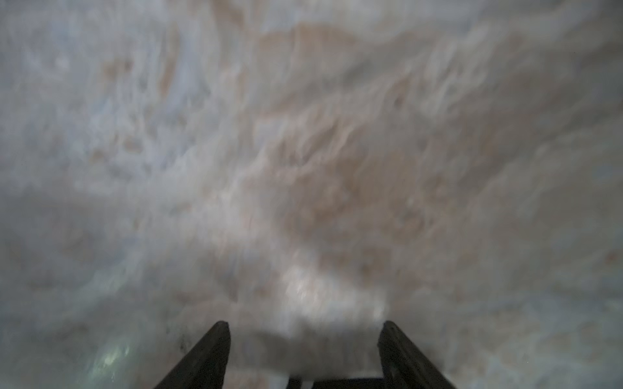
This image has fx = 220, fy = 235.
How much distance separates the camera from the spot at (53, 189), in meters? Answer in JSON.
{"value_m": 0.107}
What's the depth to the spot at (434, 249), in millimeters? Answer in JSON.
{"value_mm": 93}
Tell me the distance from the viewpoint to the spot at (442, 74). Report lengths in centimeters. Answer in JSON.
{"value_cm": 7.4}
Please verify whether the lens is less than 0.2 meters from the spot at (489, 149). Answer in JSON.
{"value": true}
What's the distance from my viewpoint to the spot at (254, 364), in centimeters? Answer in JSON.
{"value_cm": 12.5}
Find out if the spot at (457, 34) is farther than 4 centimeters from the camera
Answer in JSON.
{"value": true}
